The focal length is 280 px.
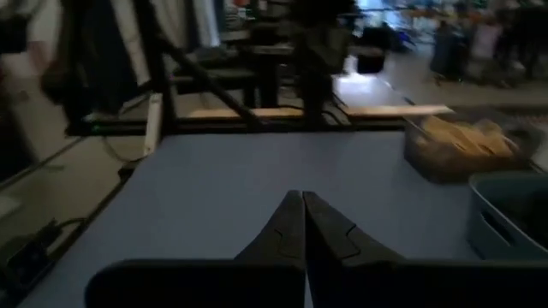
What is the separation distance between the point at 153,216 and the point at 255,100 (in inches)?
26.26

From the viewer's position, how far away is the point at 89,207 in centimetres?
45.0

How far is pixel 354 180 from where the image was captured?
49.2 centimetres

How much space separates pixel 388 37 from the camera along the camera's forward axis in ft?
1.185

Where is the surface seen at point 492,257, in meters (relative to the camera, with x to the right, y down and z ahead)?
(0.244, 0.115, 0.312)

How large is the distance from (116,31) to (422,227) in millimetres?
3470

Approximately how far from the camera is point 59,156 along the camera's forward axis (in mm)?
2332

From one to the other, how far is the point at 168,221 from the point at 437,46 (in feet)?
14.243

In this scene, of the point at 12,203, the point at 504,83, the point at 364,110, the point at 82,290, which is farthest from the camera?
the point at 504,83

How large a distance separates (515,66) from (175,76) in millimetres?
4417

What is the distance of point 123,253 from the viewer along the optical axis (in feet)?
1.189

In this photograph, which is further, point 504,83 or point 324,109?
point 504,83

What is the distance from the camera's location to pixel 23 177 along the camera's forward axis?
205.6 centimetres

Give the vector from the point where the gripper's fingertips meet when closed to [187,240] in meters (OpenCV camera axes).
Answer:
(-0.133, 0.098, 0.269)

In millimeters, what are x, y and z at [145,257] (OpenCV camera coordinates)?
(-168, 132, 356)

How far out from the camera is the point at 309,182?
0.491 metres

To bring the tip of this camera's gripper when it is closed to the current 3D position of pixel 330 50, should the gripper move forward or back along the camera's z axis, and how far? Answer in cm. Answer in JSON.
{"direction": "forward", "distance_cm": 22.6}

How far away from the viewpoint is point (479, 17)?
361.5 centimetres

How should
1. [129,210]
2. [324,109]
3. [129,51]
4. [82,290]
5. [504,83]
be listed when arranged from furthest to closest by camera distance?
1. [504,83]
2. [129,51]
3. [324,109]
4. [129,210]
5. [82,290]

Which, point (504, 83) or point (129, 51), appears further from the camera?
point (504, 83)

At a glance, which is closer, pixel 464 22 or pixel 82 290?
pixel 82 290

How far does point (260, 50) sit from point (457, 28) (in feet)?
15.433

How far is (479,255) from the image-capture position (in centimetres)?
33.6

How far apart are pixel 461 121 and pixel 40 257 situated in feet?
2.327

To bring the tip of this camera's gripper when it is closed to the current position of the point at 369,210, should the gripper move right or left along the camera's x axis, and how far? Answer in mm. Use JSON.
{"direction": "right", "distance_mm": 130}

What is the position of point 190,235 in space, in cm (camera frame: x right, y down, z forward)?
(-12.0, 11.1, 38.6)

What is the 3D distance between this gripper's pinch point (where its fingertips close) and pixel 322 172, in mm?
419
